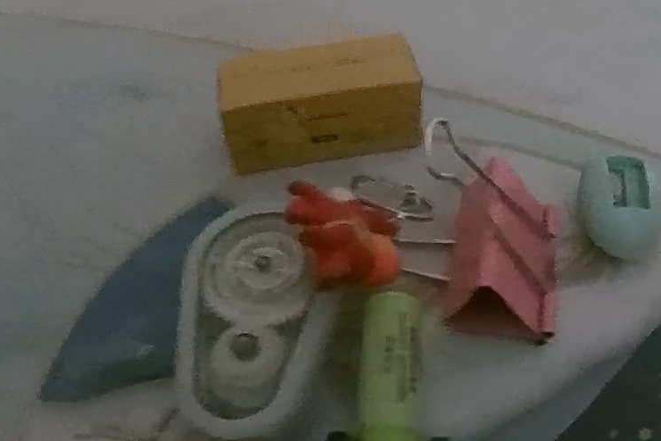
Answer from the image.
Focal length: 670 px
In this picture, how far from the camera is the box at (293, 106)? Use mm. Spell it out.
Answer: Two hundred twelve millimetres.
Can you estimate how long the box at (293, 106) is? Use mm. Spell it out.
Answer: Sixty-seven millimetres.
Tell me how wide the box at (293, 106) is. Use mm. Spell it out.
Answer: Forty-one millimetres.
